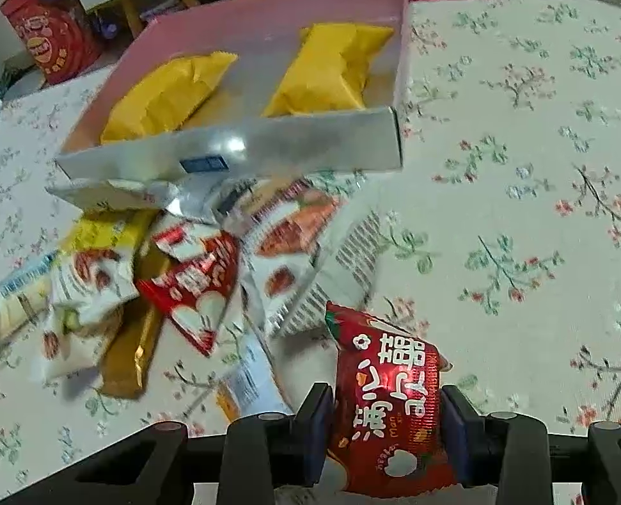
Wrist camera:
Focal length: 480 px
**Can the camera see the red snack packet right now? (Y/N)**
Y

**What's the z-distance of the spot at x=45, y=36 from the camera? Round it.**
117 cm

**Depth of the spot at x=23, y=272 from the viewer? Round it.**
29 cm

